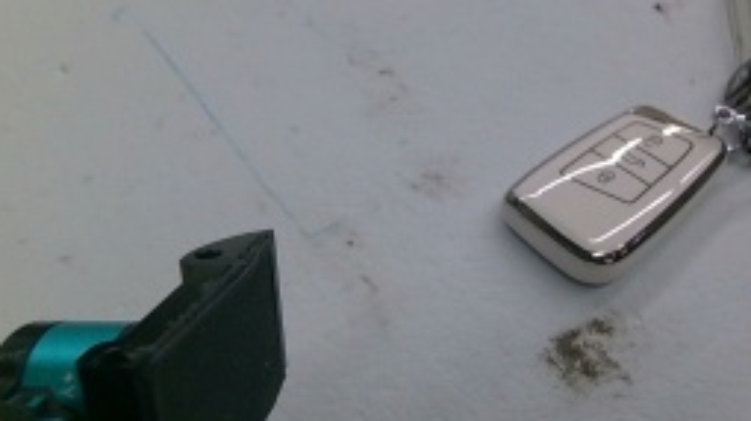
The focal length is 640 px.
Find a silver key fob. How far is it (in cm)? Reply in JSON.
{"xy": [593, 204], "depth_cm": 18.4}
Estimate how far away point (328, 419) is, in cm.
16.3
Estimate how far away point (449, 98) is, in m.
0.229
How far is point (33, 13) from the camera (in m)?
0.257
